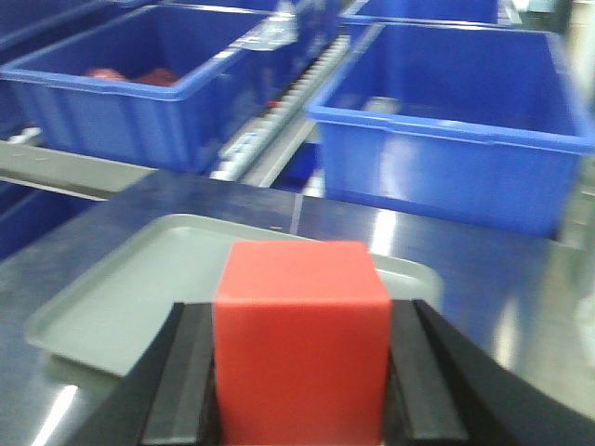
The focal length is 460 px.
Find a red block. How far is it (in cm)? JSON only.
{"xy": [302, 307], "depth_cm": 8.8}
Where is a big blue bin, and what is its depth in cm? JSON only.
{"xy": [482, 137], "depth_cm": 55.7}
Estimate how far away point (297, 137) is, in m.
0.974
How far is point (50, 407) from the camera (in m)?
0.364
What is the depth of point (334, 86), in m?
0.682
